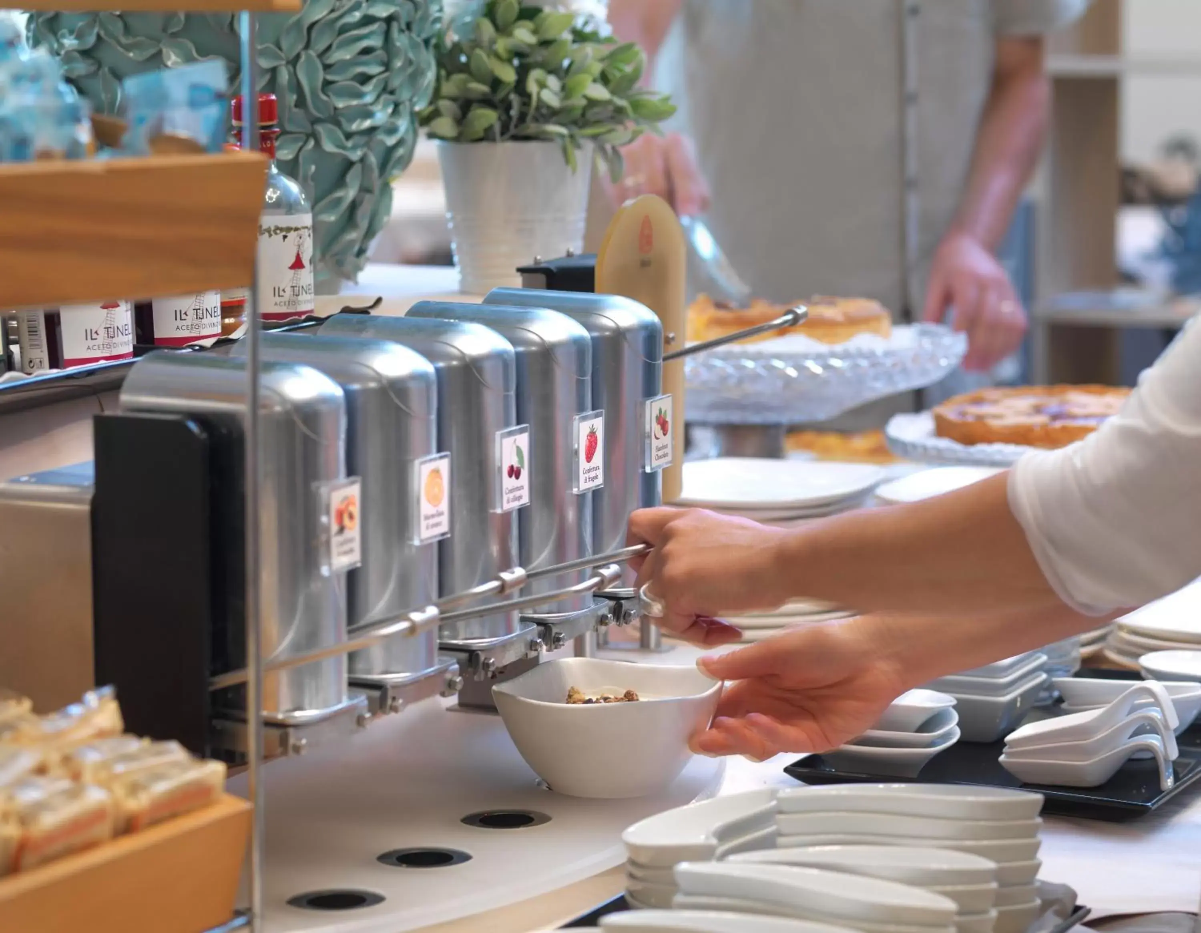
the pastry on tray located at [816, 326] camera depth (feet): 9.9
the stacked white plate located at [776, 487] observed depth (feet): 8.5
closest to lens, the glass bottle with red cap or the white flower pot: glass bottle with red cap
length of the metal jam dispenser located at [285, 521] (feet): 0.8
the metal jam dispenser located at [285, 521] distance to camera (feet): 5.8
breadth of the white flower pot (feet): 0.5
